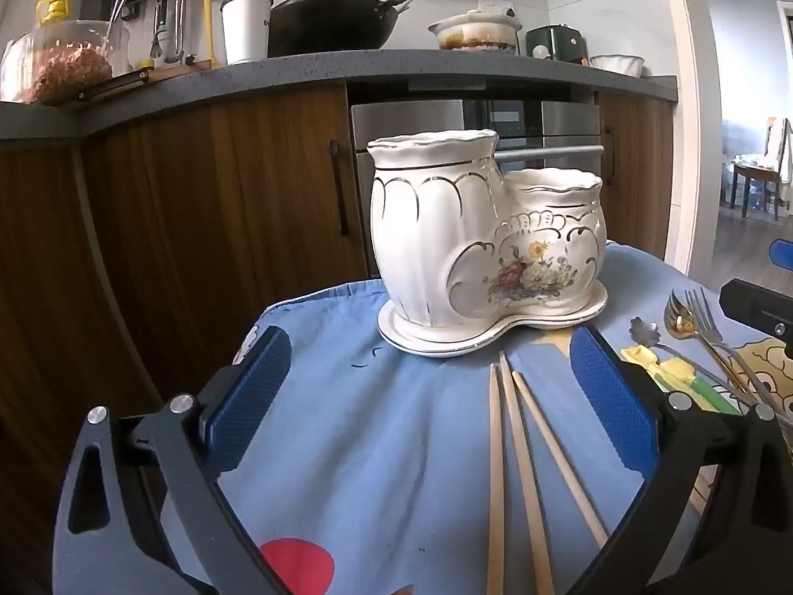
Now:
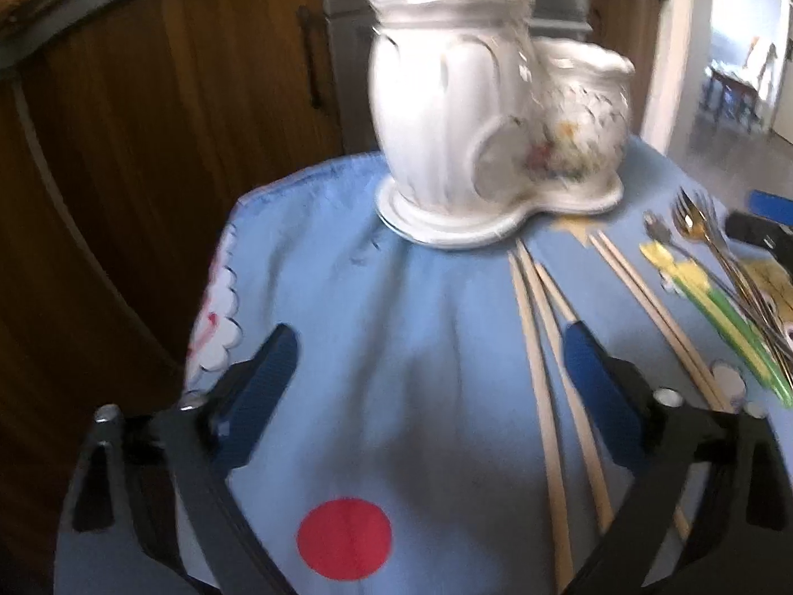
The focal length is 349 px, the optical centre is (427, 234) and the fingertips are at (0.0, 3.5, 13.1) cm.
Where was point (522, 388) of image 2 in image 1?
[479, 477]
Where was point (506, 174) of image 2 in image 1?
[479, 293]
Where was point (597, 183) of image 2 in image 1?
[577, 296]
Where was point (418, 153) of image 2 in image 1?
[402, 277]
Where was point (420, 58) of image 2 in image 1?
[400, 196]
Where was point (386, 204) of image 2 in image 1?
[385, 320]
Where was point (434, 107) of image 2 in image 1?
[412, 237]
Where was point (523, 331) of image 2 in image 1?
[490, 429]
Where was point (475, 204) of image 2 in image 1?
[455, 319]
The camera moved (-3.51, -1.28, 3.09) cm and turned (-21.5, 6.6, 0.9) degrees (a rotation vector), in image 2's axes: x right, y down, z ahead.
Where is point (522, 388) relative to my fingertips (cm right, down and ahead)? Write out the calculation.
Same point in image 1: (479, 477)
Lens distortion: large, but it mostly cancels out here
Corrected for the turn = (479, 477) rotated by (21.5, -6.6, -0.9) degrees = (435, 315)
Shift in x = 435 - 522 = -87 px
Pixels from centre = 435 - 427 = 8 px
Depth = (focal length · move right - pixels from centre · move ahead) / shift = (349 · (-3.51) - 8 · 3.09) / (-87) = (-1224.99 - 24.72) / (-87) = -1249.71 / (-87) = 14.4 cm
Right of the camera ≈ 4.3 cm
Down from the camera ≈ 7.0 cm
Offset = (right, down, depth) - fingertips = (4.3, 7.0, 14.4) - (0.0, 3.5, 13.1) = (4.3, 3.5, 1.3) cm
Is that point where the fingertips would close? no
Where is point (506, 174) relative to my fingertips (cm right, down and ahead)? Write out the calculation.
Same point in image 1: (479, 293)
Lens distortion: small
Corrected for the turn = (479, 293) rotated by (21.5, -6.6, -0.9) degrees = (438, 160)
Shift in x = 438 - 506 = -68 px
Pixels from centre = 438 - 427 = 11 px
Depth = (focal length · move right - pixels from centre · move ahead) / shift = (349 · (-3.51) - 11 · 3.09) / (-68) = (-1224.99 - 33.99) / (-68) = -1258.98 / (-68) = 18.5 cm
Right of the camera ≈ 4.3 cm
Down from the camera ≈ -3.3 cm
Offset = (right, down, depth) - fingertips = (4.3, -3.3, 18.5) - (0.0, 3.5, 13.1) = (4.3, -6.8, 5.4) cm
Is that point where the fingertips would close? no
